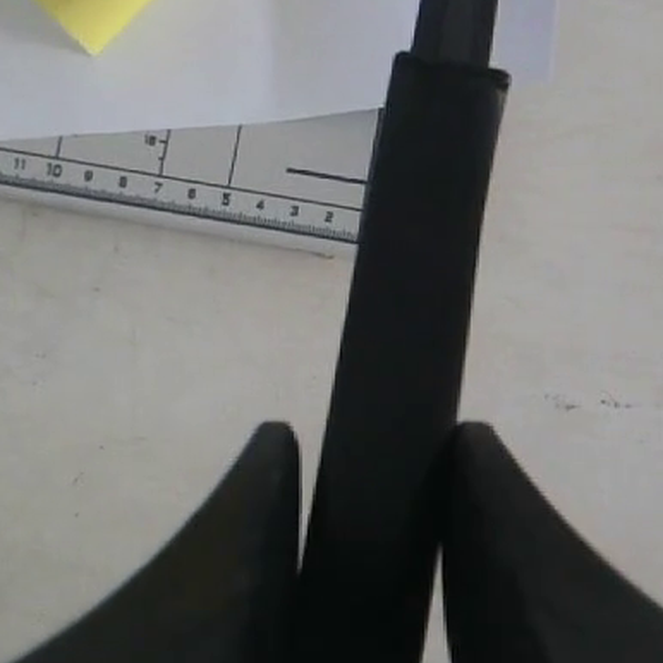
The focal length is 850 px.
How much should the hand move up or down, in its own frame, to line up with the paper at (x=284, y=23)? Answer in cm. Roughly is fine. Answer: up by 5 cm
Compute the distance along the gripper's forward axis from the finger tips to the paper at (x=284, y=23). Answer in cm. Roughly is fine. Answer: approx. 15 cm
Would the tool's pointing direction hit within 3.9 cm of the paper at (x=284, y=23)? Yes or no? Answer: no
